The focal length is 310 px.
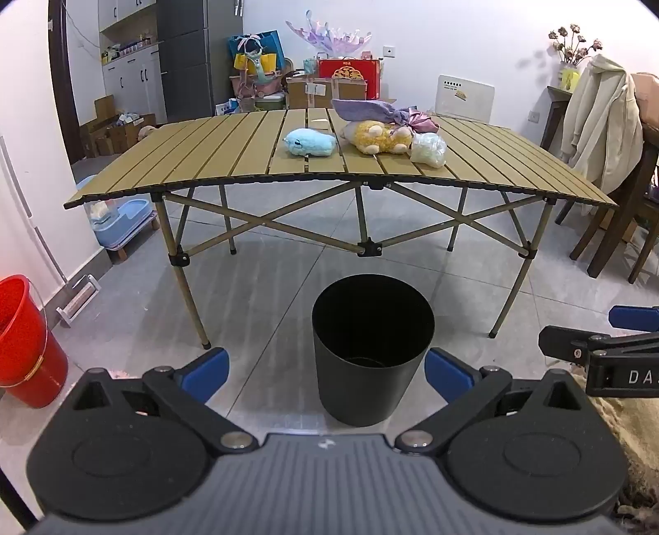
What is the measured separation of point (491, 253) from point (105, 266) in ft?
5.14

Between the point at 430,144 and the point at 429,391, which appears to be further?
the point at 429,391

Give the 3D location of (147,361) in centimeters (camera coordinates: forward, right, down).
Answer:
(73.3, -51.0, 24.2)

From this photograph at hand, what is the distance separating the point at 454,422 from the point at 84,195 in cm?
62.3

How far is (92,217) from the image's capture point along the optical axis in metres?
0.94

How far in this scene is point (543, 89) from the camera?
5.172 feet

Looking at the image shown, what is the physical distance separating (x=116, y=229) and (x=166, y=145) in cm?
62.6

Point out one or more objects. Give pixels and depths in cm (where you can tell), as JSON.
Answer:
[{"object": "folding table", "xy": [205, 164], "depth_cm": 49.0}, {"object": "fuzzy yellow plush", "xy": [380, 136], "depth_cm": 47.6}, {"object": "crumpled clear plastic bag", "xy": [428, 148]}]

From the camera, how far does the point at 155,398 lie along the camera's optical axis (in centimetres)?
7.3

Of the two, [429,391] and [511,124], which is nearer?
[429,391]

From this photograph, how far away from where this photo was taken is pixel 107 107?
2.38 metres

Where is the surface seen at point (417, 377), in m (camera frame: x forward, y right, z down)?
(0.728, 0.224, 0.259)

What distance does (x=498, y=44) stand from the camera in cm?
151.1

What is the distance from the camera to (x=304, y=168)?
45.7cm

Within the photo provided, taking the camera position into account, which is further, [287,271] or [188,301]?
[287,271]

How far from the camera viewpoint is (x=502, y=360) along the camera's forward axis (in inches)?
29.58

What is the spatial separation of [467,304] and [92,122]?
377.6cm

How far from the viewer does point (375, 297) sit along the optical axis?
63.4cm
